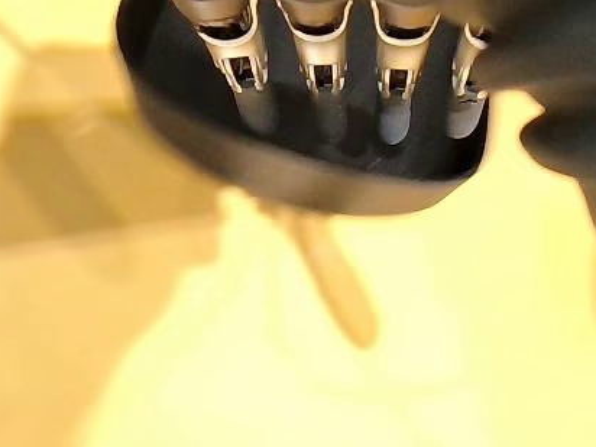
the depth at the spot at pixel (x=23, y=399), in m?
Maybe 0.145 m.
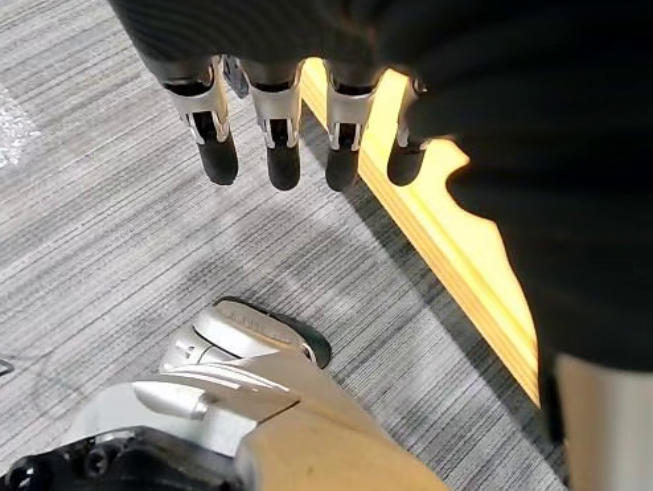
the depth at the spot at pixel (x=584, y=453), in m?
Maybe 0.070 m.
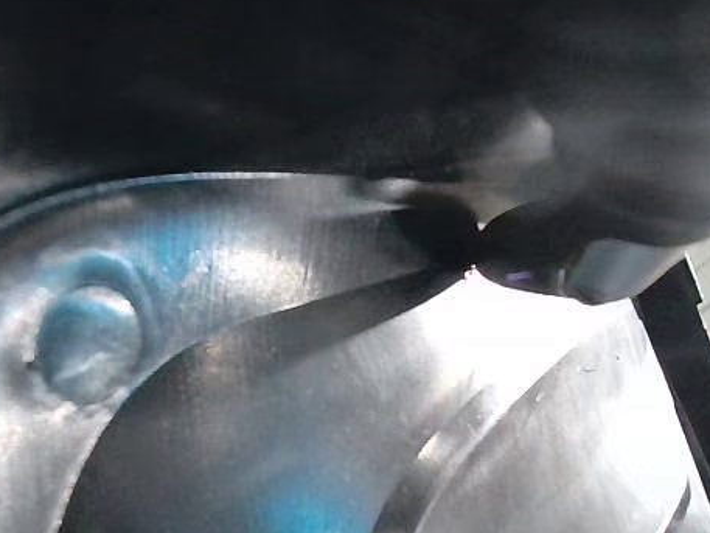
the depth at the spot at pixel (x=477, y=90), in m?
Maybe 0.067 m.
